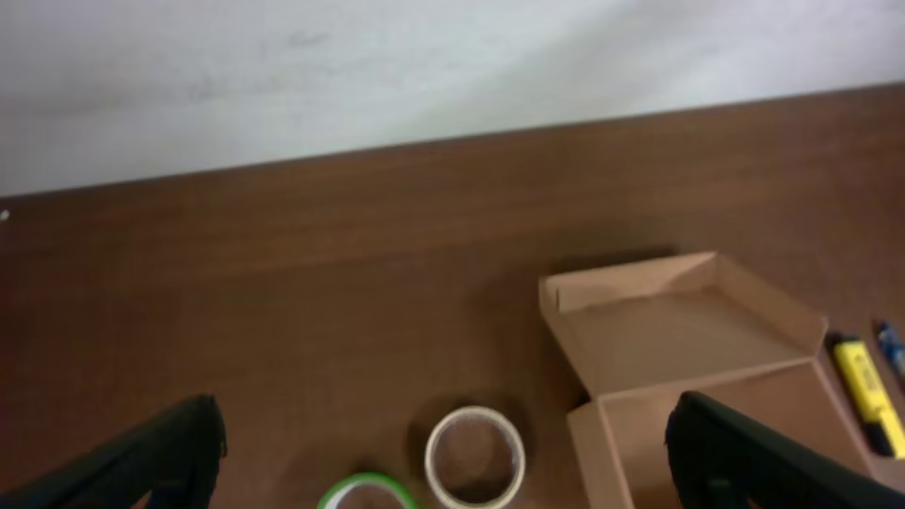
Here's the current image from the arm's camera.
Input: What move in the plane at right angles to the fingers makes the tool tip face the green-edged tape roll head-on? Roughly is fine.
Output: Left by 78 mm, then down by 271 mm.
Input: The green-edged tape roll: still ahead of the fingertips after they advance 400 mm in the direction they face?
Output: No.
